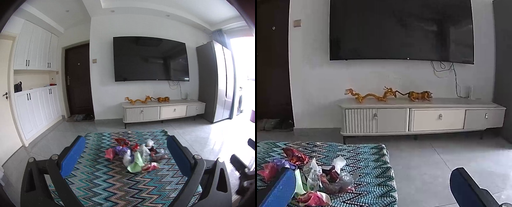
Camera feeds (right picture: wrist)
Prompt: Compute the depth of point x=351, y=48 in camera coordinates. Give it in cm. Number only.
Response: 175.5

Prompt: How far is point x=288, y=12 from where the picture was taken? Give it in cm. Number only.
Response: 216.8

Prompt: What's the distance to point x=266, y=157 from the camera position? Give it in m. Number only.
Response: 0.548

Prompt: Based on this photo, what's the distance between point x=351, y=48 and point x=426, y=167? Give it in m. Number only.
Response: 1.297

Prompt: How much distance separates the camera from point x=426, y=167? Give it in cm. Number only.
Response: 137.1

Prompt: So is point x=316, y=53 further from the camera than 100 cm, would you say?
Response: yes

